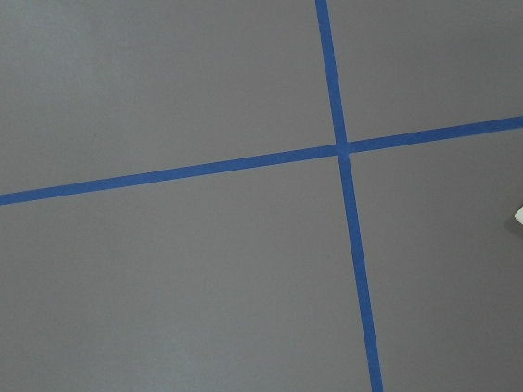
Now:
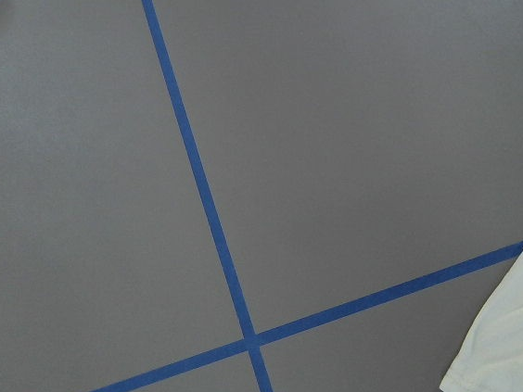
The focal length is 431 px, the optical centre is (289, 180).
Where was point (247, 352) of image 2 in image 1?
[336, 156]
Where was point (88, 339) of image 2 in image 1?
[188, 120]
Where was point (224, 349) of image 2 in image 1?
[316, 150]
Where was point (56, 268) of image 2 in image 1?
[164, 49]
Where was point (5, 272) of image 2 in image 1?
[114, 46]
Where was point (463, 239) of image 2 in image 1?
out of view
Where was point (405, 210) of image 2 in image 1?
[520, 49]
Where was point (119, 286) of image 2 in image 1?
[223, 76]
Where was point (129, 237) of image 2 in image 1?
[239, 31]
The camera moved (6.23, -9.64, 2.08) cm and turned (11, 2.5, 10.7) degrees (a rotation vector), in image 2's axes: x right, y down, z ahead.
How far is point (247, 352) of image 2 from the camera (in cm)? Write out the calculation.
Same point in image 1: (336, 156)
Lens distortion: small
Corrected for the turn = (336, 156) rotated by (-11, -2.5, -10.7) degrees = (320, 232)
Disparity in y = 232 - 352 = -120 px
Pixels from centre = 232 - 180 = 52 px
Depth = (focal length * move down - pixels from centre * move ahead) / disparity = (431 * (-9.64) - 52 * 2.08) / (-120) = (-4154.84 - 108.16) / (-120) = -4263 / (-120) = 35.5 cm
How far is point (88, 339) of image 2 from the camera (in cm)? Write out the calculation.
Same point in image 1: (188, 120)
Lens distortion: small
Corrected for the turn = (188, 120) rotated by (-11, -2.5, -10.7) degrees = (167, 224)
Disparity in y = 224 - 339 = -115 px
Pixels from centre = 224 - 180 = 44 px
Depth = (focal length * move down - pixels from centre * move ahead) / disparity = (431 * (-9.64) - 44 * 2.08) / (-115) = (-4154.84 - 91.52) / (-115) = -4246.36 / (-115) = 36.9 cm
